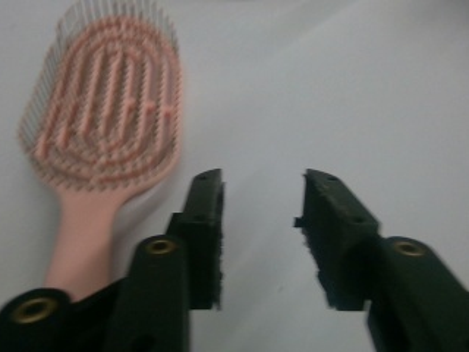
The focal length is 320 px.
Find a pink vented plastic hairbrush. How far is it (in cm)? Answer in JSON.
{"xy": [100, 122], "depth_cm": 16.3}
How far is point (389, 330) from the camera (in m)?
0.06
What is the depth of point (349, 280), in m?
0.08
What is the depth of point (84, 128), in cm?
16.0
